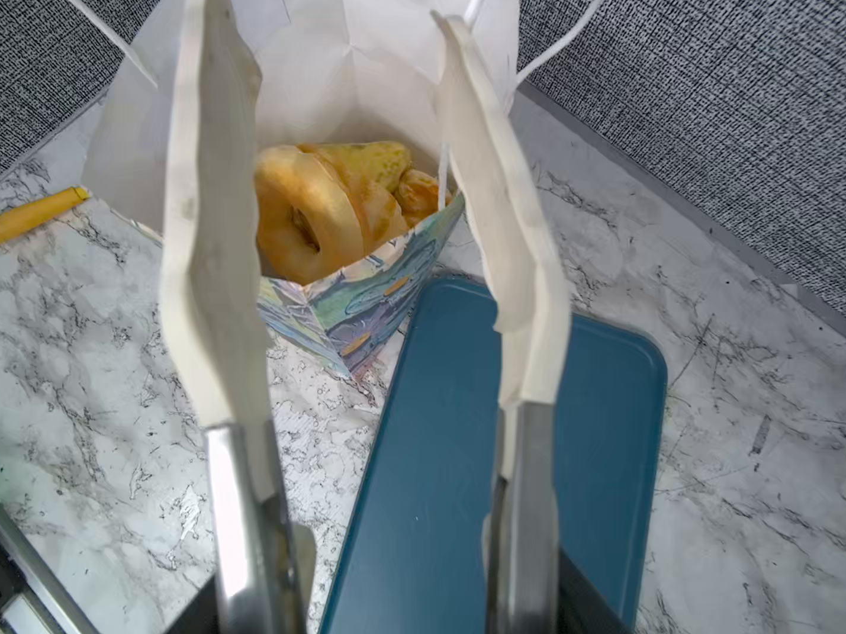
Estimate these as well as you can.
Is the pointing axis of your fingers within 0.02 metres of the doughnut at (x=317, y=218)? No.
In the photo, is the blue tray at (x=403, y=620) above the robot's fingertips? No.
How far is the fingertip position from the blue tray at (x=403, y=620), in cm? I'd put it at 34.2 centimetres.
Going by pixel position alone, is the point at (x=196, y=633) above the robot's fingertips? No.
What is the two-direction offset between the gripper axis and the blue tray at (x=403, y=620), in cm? Shift 0.5 centimetres to the right and 31.1 centimetres down.
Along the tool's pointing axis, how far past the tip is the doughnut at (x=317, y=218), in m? It's 0.179 metres.
